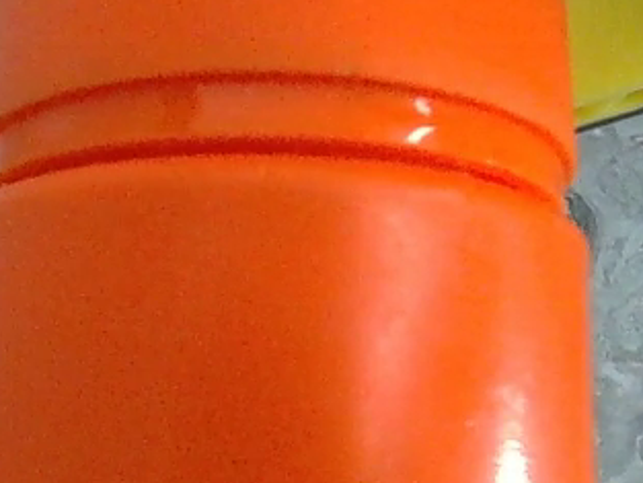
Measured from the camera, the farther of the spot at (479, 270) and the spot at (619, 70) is the spot at (619, 70).
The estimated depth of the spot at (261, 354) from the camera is 4.6 cm.
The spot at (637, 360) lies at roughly 43.1 cm from the camera.
